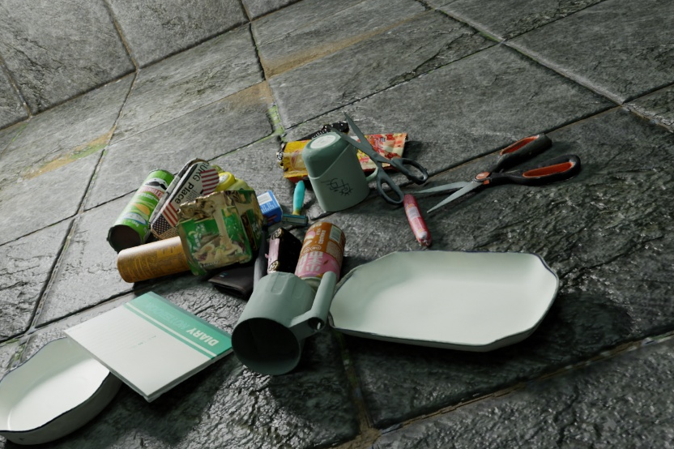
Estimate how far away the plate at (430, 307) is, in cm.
83.5
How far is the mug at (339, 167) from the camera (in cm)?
118.5
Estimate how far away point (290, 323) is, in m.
0.84
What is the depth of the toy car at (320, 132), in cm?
142.1
